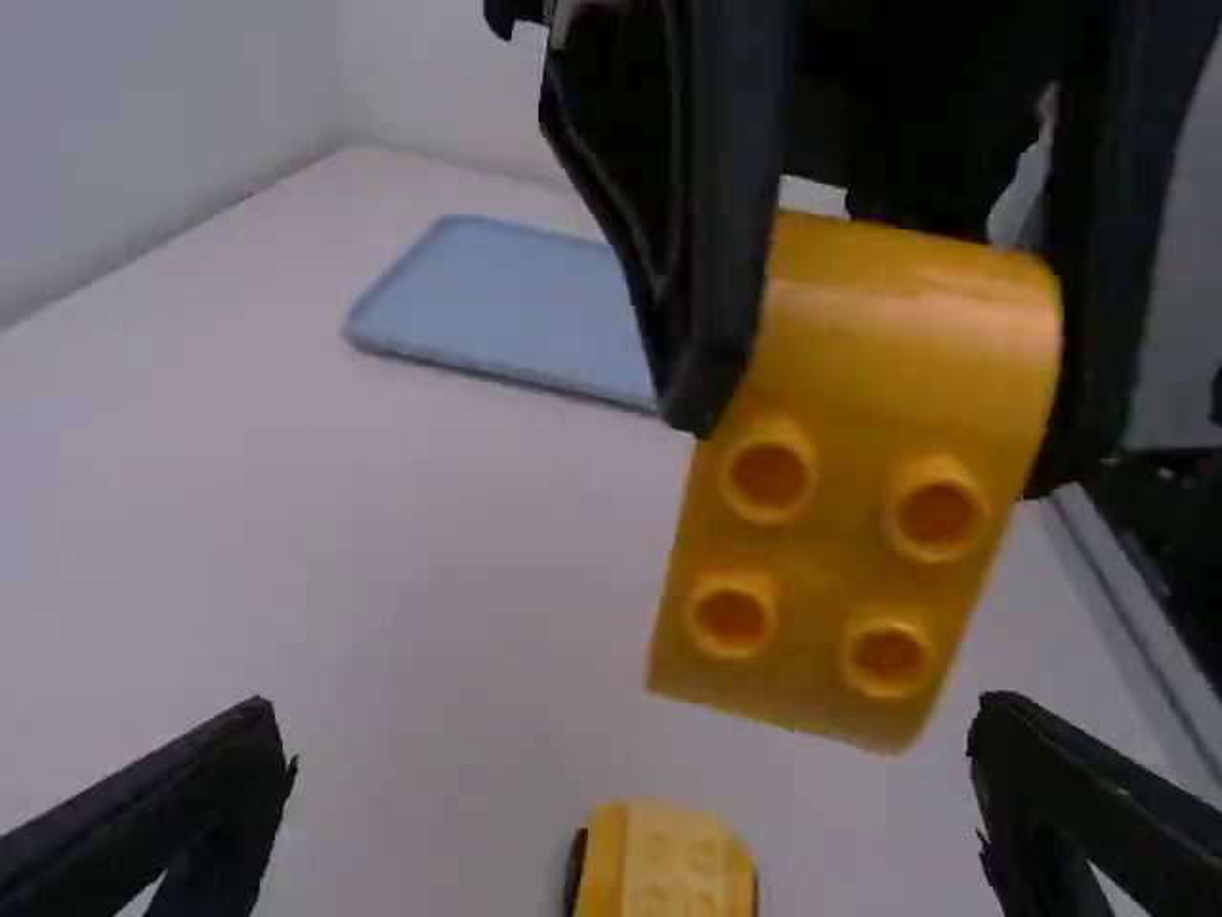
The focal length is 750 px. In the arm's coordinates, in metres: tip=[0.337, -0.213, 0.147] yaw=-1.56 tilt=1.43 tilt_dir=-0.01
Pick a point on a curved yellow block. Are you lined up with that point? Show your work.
Curved yellow block: at (831, 553)
Spot straight below the gripper: (631, 736)
Offset right in the picture ≈ 0.015 m
Offset up in the picture ≈ -0.004 m
Picture right, in the arm's axes = (cos(yaw), sin(yaw)) = (cos(-1.56), sin(-1.56)) = (0.011, -1.000)
Picture up, in the arm's axes = (-sin(yaw), cos(yaw)) = (1.000, 0.011)
Move = offset right · picture right + offset up · picture up = 0.015 · (0.011, -1.000) + (-0.004) · (1.000, 0.011) = (-0.004, -0.015) m
Goal = tip + move = (0.337, -0.213) + (-0.004, -0.015) = (0.333, -0.228) m
Distance to move = √((-0.004)² + (-0.015)²) = 0.016 m
Lined up (within 0.02 m)? 0.016 < 0.02, so yes
